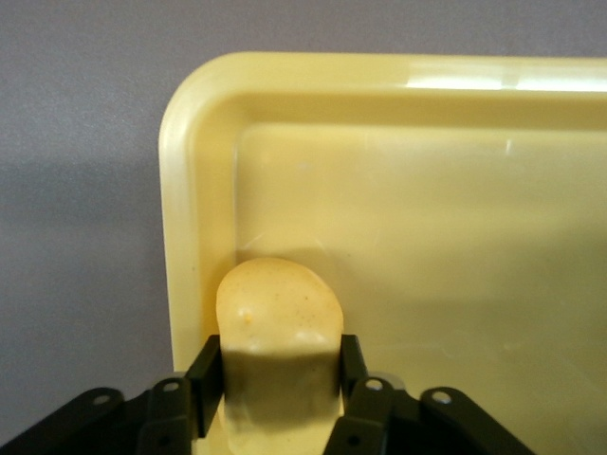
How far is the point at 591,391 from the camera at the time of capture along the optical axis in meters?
0.19

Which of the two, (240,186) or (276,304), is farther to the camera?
(240,186)

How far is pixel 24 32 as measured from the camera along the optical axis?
0.548 feet

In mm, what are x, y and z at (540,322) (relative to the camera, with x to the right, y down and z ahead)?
(121, 47, 188)

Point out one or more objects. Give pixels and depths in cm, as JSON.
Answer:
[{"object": "potato", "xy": [280, 317], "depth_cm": 13.7}]

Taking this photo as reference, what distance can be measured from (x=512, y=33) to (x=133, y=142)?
0.18 meters

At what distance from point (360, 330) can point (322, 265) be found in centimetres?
4.1

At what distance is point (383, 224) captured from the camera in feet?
0.59

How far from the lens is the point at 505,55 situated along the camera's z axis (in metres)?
0.16

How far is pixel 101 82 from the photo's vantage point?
17.0 centimetres

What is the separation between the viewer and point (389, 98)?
0.15 meters

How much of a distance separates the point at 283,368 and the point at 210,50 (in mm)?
140

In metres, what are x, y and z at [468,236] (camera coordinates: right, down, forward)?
(0.079, 0.002, 0.179)

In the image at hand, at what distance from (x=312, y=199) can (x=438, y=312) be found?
0.09 metres

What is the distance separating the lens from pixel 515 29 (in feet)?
0.52

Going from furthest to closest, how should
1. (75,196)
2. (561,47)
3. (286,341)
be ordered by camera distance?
1. (75,196)
2. (561,47)
3. (286,341)

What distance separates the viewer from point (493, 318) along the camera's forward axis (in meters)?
0.19

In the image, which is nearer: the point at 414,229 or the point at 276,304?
the point at 276,304
